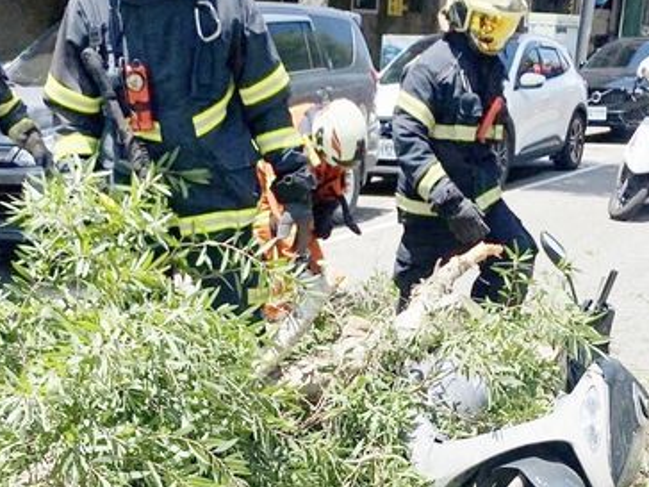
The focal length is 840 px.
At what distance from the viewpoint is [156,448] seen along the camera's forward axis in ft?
5.37

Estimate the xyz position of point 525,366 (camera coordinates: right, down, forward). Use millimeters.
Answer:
(583, 356, 2442)

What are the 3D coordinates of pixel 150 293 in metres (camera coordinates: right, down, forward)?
(-0.38, 0.11, 1.85)

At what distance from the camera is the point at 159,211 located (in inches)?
76.8

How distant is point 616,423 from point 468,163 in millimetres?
1350

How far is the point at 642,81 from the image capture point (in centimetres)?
788

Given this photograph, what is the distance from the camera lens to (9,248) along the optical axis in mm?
4943

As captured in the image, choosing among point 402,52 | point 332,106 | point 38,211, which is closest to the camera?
point 38,211

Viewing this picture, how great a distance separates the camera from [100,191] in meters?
2.01

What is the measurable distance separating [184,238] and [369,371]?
651 millimetres

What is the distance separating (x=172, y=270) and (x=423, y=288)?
37.2 inches

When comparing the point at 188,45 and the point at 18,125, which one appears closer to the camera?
the point at 188,45

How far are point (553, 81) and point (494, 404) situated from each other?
7791 millimetres

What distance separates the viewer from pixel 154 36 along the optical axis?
2.46 meters

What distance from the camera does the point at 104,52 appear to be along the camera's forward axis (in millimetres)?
2520

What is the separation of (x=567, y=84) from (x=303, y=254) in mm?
7691

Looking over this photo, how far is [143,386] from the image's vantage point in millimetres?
1631

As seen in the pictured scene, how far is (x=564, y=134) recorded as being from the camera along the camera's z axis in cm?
981

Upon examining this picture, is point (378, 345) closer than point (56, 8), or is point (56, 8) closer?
point (378, 345)

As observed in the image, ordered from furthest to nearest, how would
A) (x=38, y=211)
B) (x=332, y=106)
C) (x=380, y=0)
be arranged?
(x=380, y=0) → (x=332, y=106) → (x=38, y=211)

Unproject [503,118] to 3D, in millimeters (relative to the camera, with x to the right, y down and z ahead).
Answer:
(739, -514, 3413)

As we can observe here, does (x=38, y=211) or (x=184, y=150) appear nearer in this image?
(x=38, y=211)

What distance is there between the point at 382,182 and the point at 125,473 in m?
7.52
